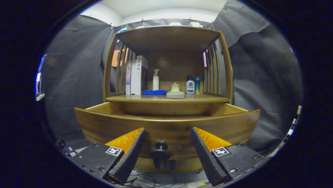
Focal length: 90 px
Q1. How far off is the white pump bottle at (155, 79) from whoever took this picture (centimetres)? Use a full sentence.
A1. Along the camera's viewing axis, the white pump bottle at (155, 79) is 62.4 cm out.

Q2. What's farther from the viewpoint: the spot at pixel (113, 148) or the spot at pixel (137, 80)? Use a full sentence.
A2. Of the pair the spot at pixel (113, 148) and the spot at pixel (137, 80), the one farther out is the spot at pixel (137, 80).

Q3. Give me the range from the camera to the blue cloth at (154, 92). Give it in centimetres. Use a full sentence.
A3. Looking through the camera, the blue cloth at (154, 92) is about 53.1 cm away.

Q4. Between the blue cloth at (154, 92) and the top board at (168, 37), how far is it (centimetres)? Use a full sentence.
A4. Between the top board at (168, 37) and the blue cloth at (154, 92), the distance is 38.3 cm.

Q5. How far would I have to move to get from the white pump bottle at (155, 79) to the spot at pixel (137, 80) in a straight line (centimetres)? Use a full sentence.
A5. A straight line from the white pump bottle at (155, 79) to the spot at pixel (137, 80) would be 15.3 cm long.

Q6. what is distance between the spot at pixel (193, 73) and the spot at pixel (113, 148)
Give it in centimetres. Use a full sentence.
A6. The 3D distance between the spot at pixel (193, 73) and the spot at pixel (113, 148) comes to 68.2 cm.

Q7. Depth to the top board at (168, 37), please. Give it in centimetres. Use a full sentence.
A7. The distance between the lens and the top board at (168, 37) is 42.4 cm.

